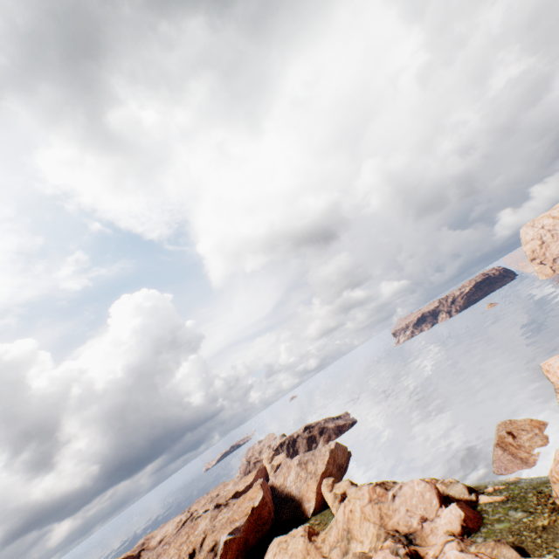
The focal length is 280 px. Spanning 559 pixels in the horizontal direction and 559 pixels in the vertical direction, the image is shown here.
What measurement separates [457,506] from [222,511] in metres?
67.1

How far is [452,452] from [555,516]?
30739 mm

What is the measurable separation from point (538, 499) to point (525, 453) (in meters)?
14.3

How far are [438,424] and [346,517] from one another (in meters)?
42.4

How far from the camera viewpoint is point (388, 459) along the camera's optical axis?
7225 centimetres

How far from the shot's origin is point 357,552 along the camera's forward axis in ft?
118

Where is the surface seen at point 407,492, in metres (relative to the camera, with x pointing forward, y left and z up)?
(42.47, -19.44, -32.32)

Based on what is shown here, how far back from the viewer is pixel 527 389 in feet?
208

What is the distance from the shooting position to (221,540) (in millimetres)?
56938

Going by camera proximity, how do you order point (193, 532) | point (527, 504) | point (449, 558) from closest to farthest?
point (449, 558)
point (527, 504)
point (193, 532)

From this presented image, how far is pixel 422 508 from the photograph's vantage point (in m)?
39.9

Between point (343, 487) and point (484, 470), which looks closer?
point (484, 470)

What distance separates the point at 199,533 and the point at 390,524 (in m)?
50.1

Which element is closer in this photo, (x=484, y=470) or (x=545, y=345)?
(x=484, y=470)

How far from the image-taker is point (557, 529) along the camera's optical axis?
94.3 feet

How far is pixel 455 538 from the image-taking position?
32406 millimetres

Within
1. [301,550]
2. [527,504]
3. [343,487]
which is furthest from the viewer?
[343,487]

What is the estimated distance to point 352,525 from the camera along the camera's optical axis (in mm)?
43062

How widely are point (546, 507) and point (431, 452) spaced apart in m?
33.4

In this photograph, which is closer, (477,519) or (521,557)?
(521,557)

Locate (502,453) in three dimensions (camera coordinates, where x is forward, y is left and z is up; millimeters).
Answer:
(47750, -38125, -29769)

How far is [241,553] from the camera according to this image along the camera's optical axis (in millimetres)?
57344

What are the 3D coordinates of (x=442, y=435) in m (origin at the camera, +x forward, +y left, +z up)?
(67.44, -39.30, -37.62)
